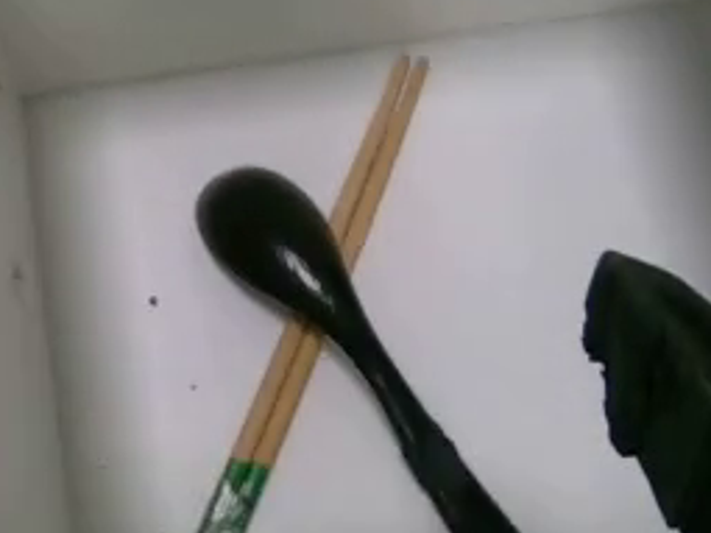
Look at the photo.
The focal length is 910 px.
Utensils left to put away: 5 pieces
- distance from camera to the point near [690, 132] (inches)?
- I'd say 12.3 inches.
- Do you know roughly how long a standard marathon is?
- About 42.2 kilometres
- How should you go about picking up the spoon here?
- Grip it by the handle and lift it straight up so the chopsticks beneath aren't dragged along.
- Please determine how far apart the spot at [319, 433] and the spot at [416, 179] are. Measure in inches.
- Roughly 3.4 inches in a straight line.
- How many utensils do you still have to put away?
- 5 pieces
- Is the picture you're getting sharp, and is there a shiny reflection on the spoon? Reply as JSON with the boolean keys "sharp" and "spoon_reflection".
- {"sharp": false, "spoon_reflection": true}
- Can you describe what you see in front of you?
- A glossy black spoon lies across a pair of light wooden chopsticks on a white surface, with pale walls along the left and top. The chopsticks have a green patterned section at their lower end. A dark, rough-edged shape, probably part of my gripper, comes in from the right.
- Can you tell how far the black spoon near [377, 383] is from the camera (inches)?
- 11.0 inches or so.
